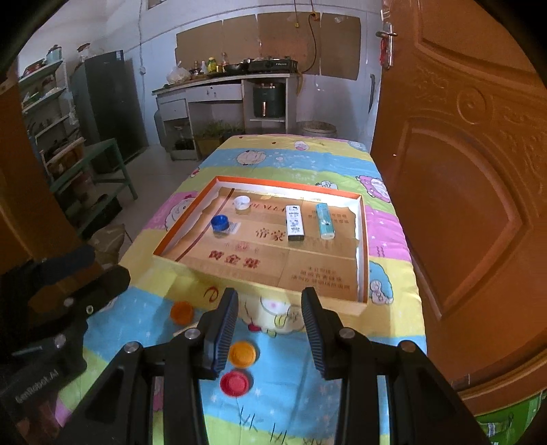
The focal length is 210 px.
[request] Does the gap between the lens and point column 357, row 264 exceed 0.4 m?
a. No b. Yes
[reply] a
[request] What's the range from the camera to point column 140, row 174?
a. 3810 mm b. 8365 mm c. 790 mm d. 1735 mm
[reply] d
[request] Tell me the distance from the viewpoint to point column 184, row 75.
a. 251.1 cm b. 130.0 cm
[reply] b
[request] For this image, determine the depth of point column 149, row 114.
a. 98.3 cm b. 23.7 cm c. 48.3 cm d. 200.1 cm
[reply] d
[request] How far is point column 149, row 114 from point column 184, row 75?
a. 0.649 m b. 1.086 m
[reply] b
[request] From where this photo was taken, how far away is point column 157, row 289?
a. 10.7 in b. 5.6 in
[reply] a
